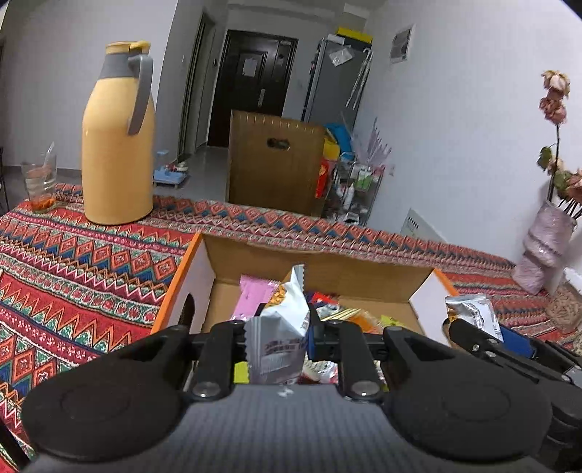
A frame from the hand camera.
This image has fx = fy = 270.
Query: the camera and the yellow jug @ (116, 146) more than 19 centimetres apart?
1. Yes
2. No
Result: 1.
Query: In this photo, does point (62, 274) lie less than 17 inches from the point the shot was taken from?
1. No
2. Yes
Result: 2.
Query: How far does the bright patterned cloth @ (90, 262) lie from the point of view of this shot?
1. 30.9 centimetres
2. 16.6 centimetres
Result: 1.
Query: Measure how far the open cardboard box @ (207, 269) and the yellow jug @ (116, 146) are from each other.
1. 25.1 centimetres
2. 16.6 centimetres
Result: 1.
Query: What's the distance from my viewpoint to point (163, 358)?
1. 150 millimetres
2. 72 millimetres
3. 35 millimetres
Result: 2.
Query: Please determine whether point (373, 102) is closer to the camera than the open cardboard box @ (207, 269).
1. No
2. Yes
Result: 1.
